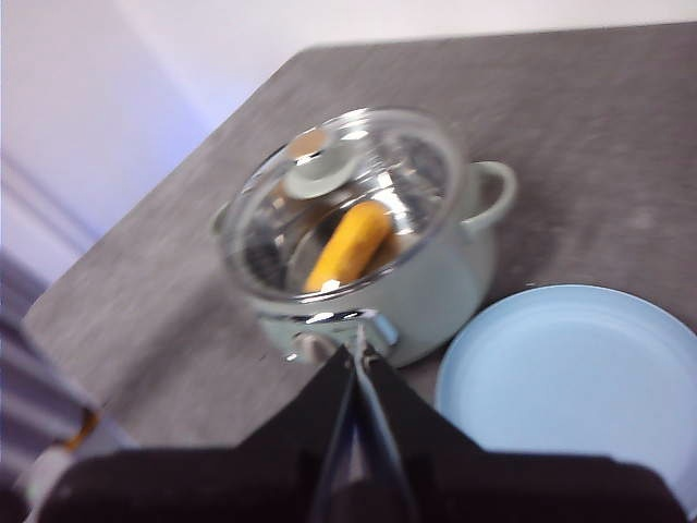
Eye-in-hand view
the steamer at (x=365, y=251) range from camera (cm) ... 47.9
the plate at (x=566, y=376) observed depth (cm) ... 39.1
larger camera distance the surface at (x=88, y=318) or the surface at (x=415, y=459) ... surface at (x=88, y=318)
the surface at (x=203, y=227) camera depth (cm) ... 75.0
